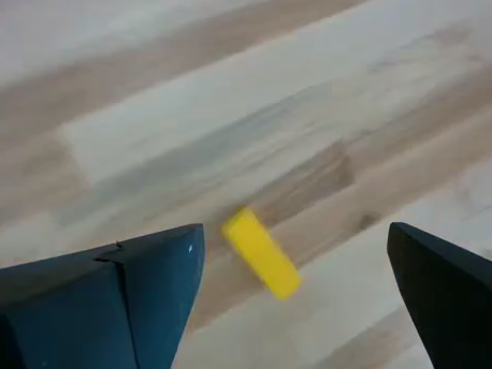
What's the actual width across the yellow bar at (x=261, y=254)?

About 3.0cm.

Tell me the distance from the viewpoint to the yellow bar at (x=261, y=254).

About 26.2cm.

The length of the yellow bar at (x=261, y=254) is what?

About 7.9cm.

